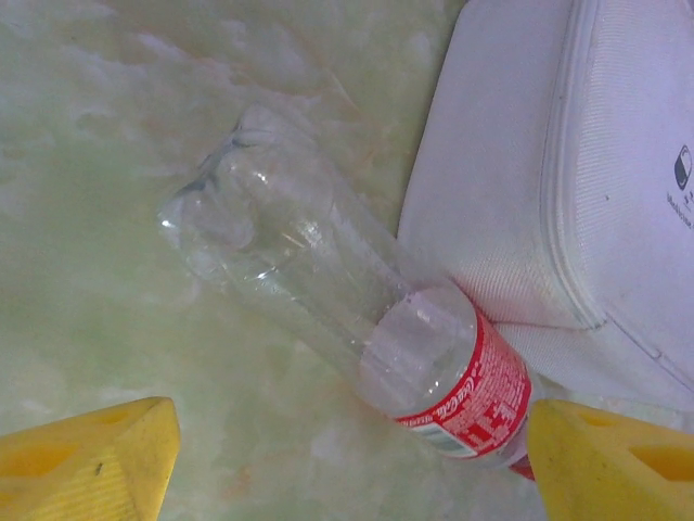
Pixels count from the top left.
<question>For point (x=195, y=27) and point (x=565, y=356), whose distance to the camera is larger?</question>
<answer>point (x=565, y=356)</answer>
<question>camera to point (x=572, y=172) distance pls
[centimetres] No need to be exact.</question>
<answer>16</answer>
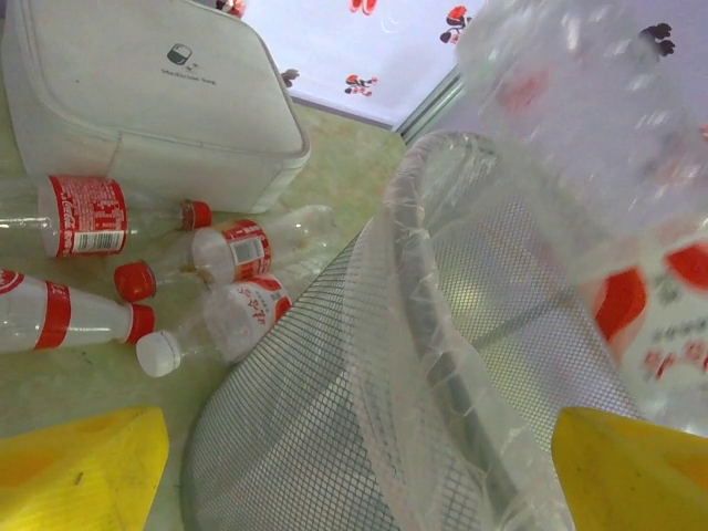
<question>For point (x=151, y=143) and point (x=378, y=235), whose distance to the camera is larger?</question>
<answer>point (x=151, y=143)</answer>
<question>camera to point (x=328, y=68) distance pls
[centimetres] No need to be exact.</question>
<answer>68</answer>
